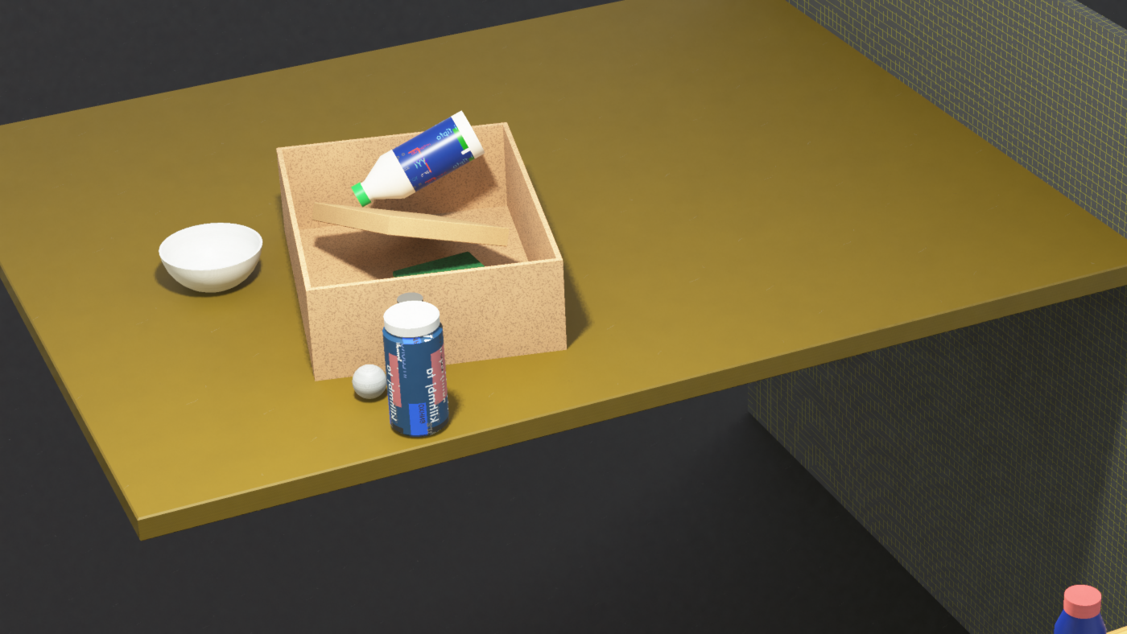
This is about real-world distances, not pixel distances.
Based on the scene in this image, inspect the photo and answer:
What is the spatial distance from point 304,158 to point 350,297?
1.292 ft

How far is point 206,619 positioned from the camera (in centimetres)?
400.1

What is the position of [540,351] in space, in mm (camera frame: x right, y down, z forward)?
(-27, 41, 3046)

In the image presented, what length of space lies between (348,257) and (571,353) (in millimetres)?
385

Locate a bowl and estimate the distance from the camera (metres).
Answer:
[212, 256], 3.269 metres

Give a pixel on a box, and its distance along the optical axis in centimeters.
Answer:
(410,224), 308.9 centimeters

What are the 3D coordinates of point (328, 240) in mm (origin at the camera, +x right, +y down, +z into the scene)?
(-303, -98, 3319)

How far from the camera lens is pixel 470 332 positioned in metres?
3.016

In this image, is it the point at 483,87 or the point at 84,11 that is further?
the point at 84,11

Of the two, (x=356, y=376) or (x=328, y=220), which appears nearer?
(x=356, y=376)

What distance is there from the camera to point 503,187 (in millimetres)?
3375

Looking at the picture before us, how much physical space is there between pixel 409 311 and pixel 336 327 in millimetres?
163

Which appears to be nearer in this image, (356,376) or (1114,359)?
(356,376)

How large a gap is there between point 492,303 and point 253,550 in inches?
51.06

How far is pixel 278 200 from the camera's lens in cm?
343.5

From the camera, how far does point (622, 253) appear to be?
3264 millimetres

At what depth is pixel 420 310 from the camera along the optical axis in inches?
112.21

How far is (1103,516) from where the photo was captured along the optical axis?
3.451 m

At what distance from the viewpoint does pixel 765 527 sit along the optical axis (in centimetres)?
416.7
